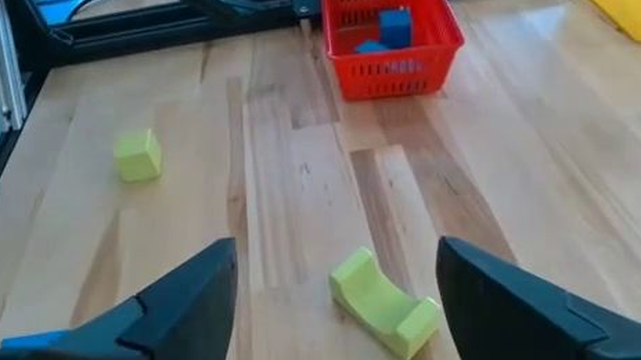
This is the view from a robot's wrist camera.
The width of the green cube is 1.5 inches.
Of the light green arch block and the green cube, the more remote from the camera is the green cube.
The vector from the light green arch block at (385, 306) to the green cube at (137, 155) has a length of 8.9 inches.
